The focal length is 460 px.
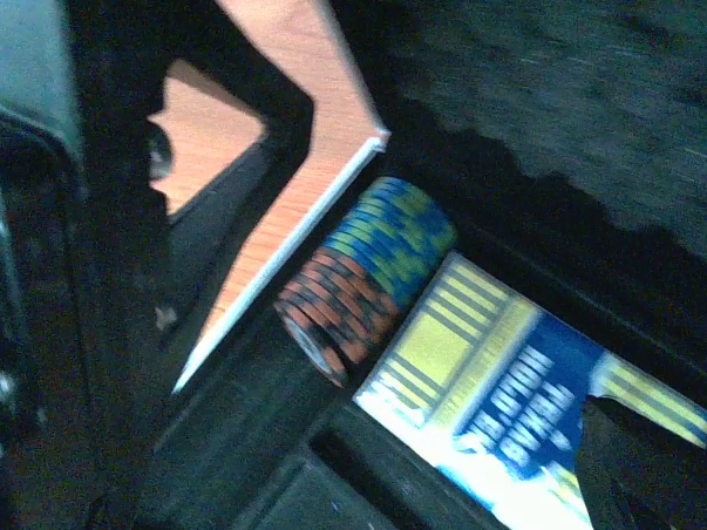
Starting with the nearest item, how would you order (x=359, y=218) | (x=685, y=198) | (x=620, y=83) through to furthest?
(x=620, y=83) → (x=685, y=198) → (x=359, y=218)

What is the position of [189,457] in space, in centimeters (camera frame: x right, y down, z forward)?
(-6.6, 7.8, 18.6)

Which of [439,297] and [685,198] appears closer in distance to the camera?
[685,198]

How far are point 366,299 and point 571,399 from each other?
2.86 inches

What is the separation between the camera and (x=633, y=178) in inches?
4.89

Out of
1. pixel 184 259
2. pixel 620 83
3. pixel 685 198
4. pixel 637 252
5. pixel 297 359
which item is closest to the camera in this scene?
pixel 184 259

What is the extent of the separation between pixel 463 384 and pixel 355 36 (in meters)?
0.114

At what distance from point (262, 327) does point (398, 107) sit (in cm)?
10.1

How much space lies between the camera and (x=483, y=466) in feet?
0.492

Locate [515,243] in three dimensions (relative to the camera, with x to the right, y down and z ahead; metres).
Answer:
(0.056, -0.007, 0.158)

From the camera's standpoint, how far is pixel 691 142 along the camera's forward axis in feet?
0.329

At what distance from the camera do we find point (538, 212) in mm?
155

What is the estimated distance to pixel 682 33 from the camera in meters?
0.078

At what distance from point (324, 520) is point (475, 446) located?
6.7 cm

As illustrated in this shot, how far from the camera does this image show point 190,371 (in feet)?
0.570

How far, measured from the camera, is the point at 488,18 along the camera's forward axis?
10.5cm

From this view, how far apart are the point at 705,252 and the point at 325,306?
0.118 metres

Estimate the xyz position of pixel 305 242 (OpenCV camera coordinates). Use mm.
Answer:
(-19, -9, 183)

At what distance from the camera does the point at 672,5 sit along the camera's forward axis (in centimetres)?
7.5

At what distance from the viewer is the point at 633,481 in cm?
7.5

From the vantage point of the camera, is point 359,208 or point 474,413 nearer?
point 474,413

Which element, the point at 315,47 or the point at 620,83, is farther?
the point at 315,47

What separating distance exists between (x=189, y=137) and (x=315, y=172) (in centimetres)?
7.8
